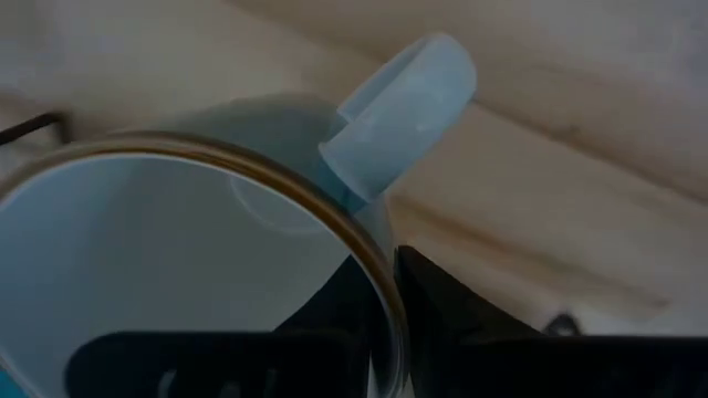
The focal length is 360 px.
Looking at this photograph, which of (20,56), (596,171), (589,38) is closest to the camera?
(589,38)

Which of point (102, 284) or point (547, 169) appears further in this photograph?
point (547, 169)

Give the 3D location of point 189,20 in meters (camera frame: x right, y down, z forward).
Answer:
(-0.087, -0.095, 0.186)

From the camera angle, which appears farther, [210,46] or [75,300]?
[210,46]

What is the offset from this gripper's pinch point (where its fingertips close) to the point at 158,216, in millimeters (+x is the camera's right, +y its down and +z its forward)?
(-83, -14, 21)

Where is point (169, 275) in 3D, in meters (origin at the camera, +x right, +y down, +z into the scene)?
(-0.071, 0.028, 0.136)

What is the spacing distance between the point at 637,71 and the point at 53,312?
0.242 metres

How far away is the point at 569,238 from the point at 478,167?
0.236ft

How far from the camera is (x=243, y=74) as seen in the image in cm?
19.6

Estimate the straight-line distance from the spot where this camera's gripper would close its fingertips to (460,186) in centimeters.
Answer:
11.2

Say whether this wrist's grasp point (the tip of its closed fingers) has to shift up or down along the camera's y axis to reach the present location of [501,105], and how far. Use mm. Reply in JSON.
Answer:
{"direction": "up", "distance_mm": 68}

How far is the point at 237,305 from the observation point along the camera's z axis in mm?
143

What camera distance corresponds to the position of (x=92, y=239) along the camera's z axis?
0.111 m

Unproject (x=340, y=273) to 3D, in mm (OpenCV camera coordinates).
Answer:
(-4, 16, 83)

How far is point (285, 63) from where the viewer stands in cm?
18.8

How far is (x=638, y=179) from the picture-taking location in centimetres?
18.6

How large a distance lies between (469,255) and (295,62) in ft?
0.510

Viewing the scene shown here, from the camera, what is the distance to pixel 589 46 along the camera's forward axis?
6.32 inches

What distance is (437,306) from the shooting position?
68 millimetres

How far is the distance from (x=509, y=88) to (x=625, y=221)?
0.104 metres

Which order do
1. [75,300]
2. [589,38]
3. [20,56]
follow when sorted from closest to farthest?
[75,300] → [589,38] → [20,56]

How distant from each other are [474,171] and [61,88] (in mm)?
256

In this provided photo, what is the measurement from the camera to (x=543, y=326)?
24.8cm

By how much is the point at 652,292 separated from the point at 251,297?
0.779 feet

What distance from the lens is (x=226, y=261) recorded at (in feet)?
0.488

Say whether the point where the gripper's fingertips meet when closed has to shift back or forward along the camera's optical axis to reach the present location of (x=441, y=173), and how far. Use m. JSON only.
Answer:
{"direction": "forward", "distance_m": 0.095}

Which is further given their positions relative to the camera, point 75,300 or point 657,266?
point 657,266
